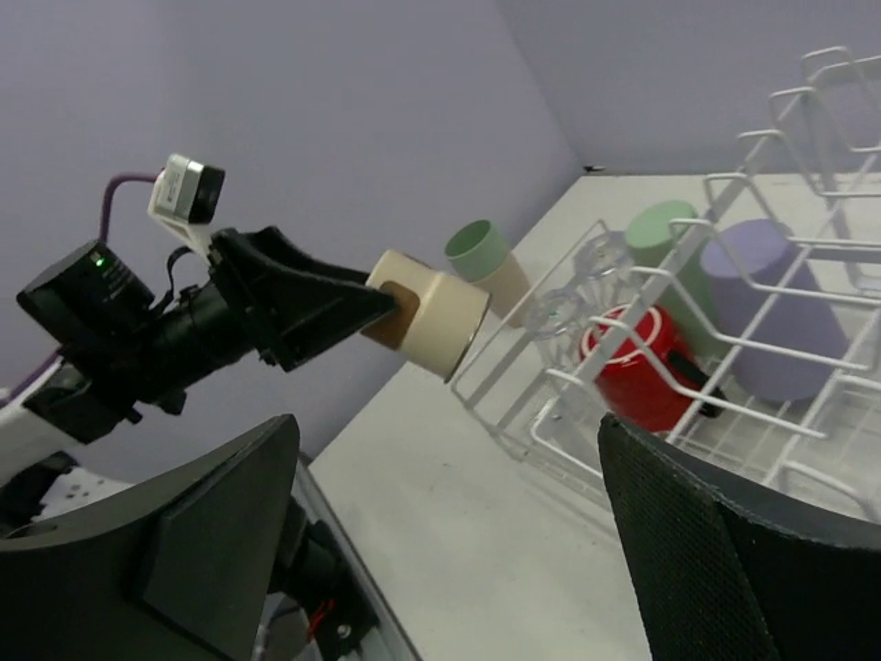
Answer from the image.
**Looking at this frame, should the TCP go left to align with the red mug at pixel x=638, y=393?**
No

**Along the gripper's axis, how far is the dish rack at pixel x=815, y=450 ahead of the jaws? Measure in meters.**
Around 0.122m to go.

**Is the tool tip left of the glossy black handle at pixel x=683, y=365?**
Yes

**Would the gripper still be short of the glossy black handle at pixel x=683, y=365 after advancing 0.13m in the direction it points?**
Yes

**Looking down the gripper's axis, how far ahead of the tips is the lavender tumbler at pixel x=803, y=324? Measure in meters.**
Still 0.169m.

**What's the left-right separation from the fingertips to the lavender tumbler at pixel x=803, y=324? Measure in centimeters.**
It's 25.0cm to the right.

